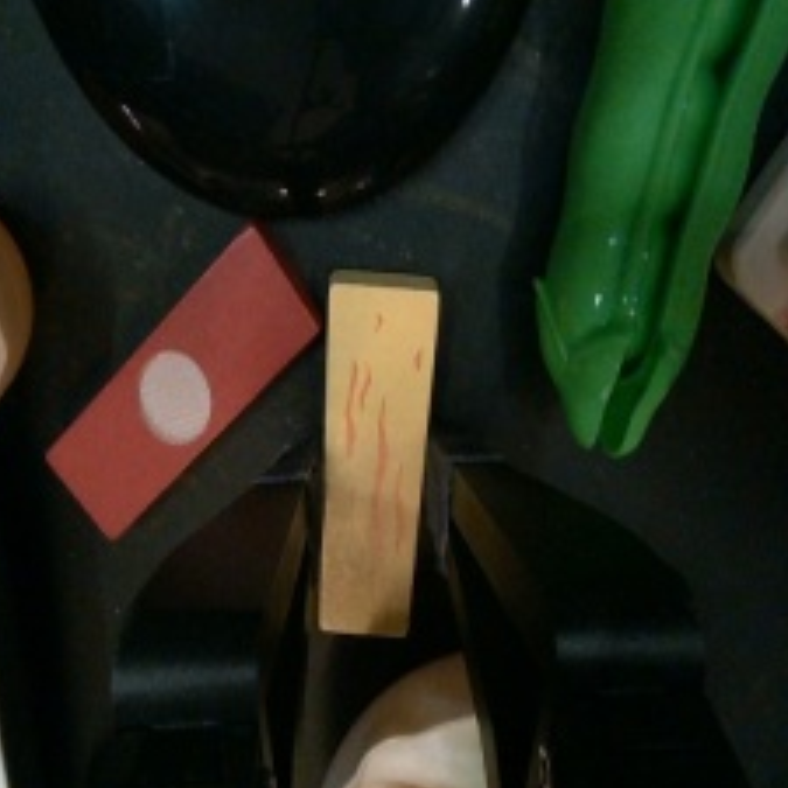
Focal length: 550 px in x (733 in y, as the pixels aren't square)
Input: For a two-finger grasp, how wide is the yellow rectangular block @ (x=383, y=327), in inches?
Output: 0.9 inches
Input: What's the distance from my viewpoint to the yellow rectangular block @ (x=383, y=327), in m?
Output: 0.127 meters
